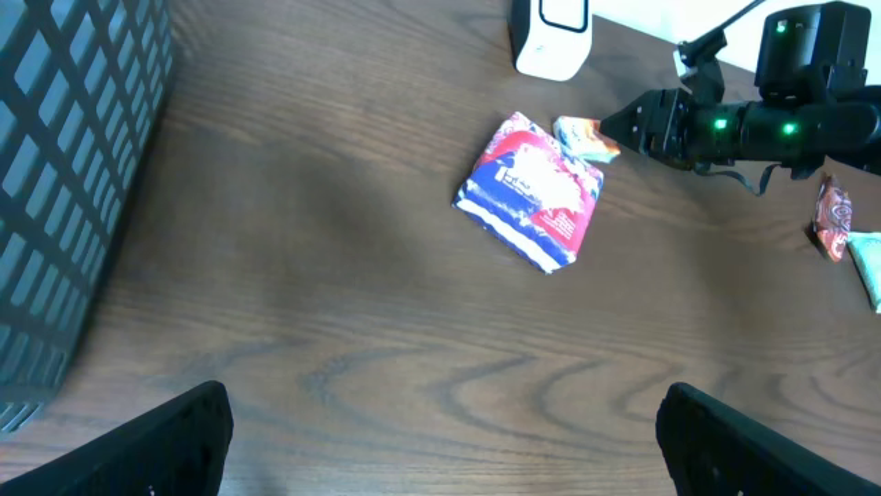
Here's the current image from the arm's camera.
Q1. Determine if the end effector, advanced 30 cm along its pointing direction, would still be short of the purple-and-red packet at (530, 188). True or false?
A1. True.

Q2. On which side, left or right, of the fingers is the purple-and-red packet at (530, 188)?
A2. From what I can see, right.

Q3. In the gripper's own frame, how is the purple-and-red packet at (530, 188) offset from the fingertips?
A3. Shift 8.8 cm right, 7.1 cm down and 35.9 cm forward.

